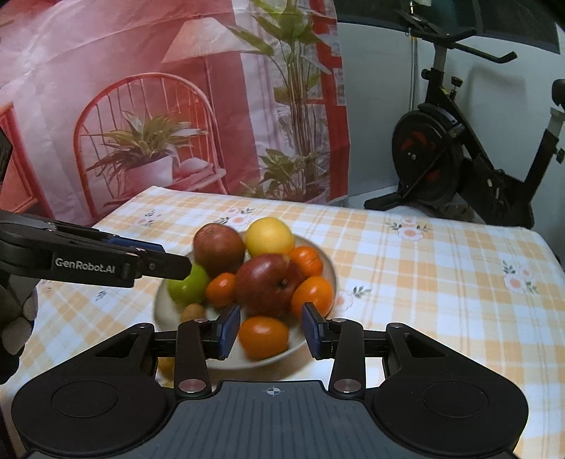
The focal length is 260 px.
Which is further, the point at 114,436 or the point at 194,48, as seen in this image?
the point at 194,48

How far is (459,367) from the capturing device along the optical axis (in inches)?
2.12

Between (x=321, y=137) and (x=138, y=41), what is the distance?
67.2 cm

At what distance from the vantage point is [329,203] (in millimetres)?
1039

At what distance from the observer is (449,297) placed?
0.764 ft

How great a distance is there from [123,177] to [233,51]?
469 millimetres

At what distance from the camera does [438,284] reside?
25.1cm

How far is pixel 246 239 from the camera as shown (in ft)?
0.983

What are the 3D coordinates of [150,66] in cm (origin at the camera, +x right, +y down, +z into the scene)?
(-31.0, -46.3, 50.8)

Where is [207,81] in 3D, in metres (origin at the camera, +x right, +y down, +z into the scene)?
(-0.174, -0.456, 0.605)

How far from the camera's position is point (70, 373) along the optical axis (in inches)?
1.95

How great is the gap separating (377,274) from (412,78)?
1.462 m

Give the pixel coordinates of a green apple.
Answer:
[187,286]

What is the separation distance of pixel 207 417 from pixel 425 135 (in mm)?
1302

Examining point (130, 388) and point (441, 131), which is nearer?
point (130, 388)

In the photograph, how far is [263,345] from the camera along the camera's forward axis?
20.2cm

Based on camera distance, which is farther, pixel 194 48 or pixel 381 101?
pixel 381 101

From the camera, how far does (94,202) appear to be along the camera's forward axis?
0.610 m
